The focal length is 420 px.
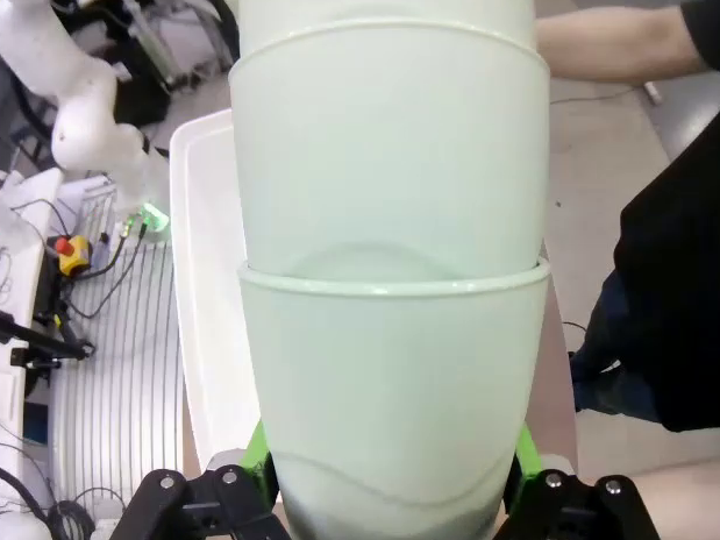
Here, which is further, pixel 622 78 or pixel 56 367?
pixel 56 367

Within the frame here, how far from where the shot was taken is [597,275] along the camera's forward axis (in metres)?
1.478

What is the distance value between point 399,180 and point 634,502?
0.292ft

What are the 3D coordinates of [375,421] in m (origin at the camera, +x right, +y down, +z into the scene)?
(0.003, 0.029, 0.075)

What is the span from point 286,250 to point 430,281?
26 mm

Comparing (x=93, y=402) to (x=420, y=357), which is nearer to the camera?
(x=420, y=357)

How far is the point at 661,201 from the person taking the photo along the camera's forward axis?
18.37 inches

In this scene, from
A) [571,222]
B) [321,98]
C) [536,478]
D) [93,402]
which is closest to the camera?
[321,98]

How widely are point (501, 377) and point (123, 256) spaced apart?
1028 millimetres

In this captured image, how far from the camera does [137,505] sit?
75 millimetres

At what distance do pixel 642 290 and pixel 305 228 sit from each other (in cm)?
62.1

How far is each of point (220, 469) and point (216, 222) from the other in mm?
361

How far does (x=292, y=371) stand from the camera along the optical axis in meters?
0.079

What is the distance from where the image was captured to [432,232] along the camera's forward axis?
6.7 cm

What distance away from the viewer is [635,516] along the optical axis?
68mm

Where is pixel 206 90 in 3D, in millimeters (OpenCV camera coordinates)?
(-922, -1090, 2257)

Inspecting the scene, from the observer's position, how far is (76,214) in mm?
989

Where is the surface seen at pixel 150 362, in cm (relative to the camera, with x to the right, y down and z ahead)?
(-45.0, 19.4, 80.7)

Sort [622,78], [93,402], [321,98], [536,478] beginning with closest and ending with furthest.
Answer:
[321,98]
[536,478]
[622,78]
[93,402]

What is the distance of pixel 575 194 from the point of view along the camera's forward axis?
1615mm

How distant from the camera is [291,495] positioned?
94mm

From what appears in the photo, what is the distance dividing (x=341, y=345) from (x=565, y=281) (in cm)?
163.0

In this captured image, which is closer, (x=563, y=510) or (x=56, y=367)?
(x=563, y=510)
